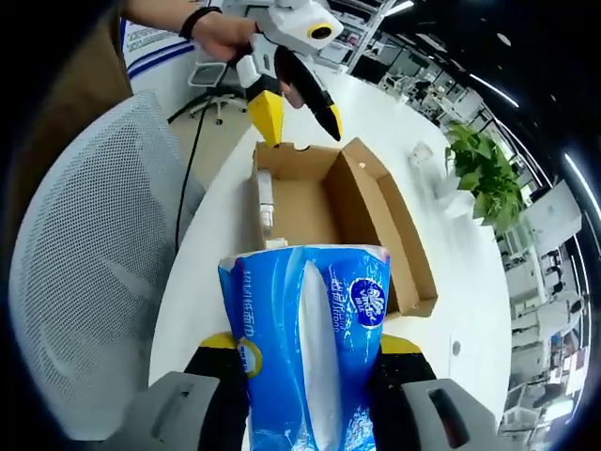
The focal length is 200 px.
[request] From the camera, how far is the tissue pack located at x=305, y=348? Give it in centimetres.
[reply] 7.4cm.
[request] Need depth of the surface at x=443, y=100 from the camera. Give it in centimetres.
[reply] 341.6cm.
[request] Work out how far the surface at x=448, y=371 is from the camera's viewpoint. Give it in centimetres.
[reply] 30.3cm.
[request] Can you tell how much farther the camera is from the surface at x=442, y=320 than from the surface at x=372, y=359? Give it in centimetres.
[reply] 28.4cm.
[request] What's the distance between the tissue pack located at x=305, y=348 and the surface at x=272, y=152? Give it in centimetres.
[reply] 30.3cm.
